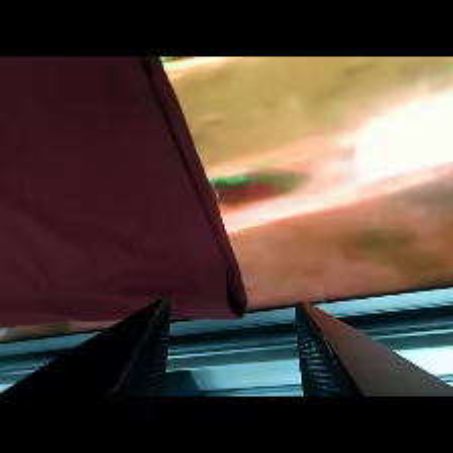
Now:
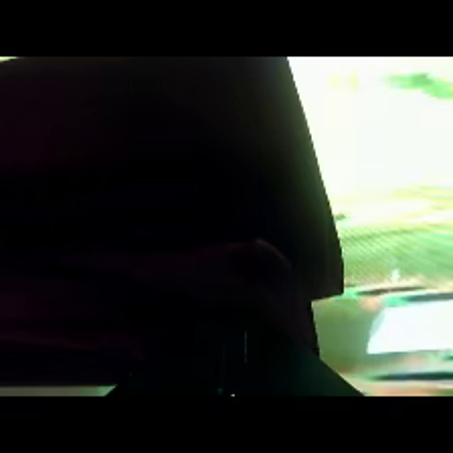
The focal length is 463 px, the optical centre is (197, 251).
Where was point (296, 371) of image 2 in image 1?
on the gripper
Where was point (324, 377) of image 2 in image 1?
on the gripper
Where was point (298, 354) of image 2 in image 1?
on the gripper
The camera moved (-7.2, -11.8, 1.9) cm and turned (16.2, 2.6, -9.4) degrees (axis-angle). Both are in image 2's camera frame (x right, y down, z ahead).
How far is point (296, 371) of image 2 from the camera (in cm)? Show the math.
Same point in image 1: it moves with the camera, so can't triangulate
Depth by eye ~ 11.4 cm
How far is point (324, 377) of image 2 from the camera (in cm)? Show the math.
Same point in image 1: it moves with the camera, so can't triangulate
Depth by eye ~ 11.3 cm
